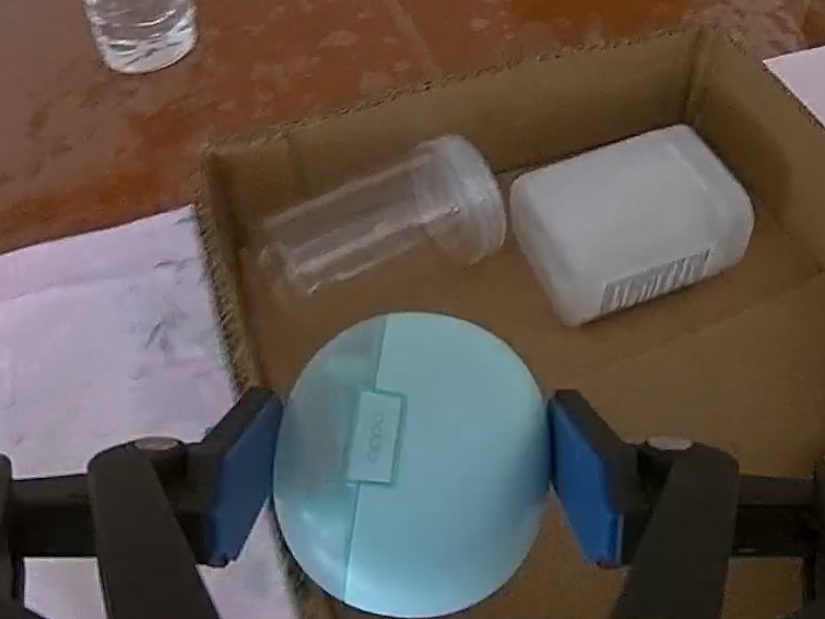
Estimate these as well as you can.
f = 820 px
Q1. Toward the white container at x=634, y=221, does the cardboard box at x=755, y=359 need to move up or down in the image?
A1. Up

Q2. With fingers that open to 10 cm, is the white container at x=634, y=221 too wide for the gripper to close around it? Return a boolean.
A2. False

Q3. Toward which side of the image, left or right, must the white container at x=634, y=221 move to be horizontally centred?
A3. Left

